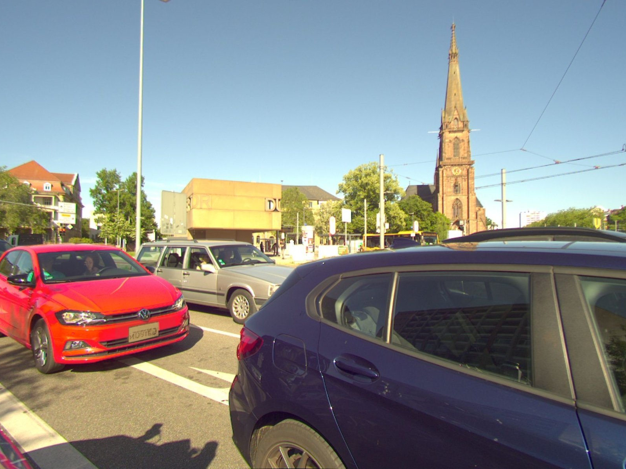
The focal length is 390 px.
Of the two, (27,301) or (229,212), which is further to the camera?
(229,212)

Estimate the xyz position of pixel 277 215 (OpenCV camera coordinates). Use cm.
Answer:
(-368, -195, 4065)

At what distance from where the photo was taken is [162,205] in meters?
14.4

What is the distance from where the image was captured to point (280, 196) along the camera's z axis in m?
40.8

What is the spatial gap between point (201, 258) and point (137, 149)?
10.2m

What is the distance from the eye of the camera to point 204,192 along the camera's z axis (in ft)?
123

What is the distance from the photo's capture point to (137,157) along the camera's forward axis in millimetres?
16007

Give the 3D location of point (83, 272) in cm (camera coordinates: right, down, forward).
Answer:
(-356, 58, 590)

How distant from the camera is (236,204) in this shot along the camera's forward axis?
3883 centimetres

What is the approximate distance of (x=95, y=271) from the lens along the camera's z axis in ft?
19.7

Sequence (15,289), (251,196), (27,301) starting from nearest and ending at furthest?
(27,301)
(15,289)
(251,196)

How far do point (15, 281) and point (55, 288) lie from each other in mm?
736

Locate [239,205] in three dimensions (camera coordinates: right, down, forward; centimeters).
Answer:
(-741, -285, 3894)

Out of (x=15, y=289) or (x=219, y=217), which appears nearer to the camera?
(x=15, y=289)

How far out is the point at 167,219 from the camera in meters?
14.5

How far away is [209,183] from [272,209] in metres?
6.97

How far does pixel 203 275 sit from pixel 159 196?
8.06 metres

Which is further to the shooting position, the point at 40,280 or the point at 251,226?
the point at 251,226

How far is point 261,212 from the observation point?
39901mm

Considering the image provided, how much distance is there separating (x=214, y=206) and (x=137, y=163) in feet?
72.0

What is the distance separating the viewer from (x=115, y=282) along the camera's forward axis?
4844 millimetres

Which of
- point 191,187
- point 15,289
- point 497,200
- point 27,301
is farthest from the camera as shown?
point 191,187

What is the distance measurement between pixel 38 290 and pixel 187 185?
37449 millimetres
